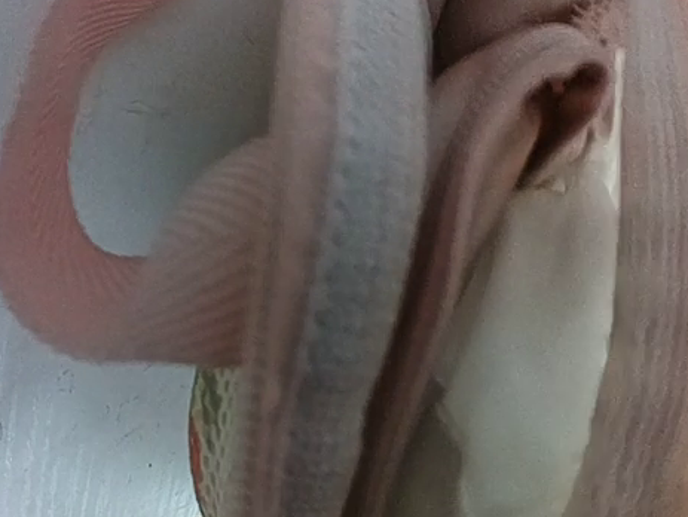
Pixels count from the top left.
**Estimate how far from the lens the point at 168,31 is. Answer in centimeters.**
About 8.9 centimeters from the camera.

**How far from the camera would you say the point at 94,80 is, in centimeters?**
Approximately 8.0 centimeters.

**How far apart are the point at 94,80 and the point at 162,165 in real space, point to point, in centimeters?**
About 2.5 centimeters, straight-line.

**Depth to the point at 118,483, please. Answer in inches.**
Estimated at 4.9 inches.

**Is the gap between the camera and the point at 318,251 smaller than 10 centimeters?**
Yes

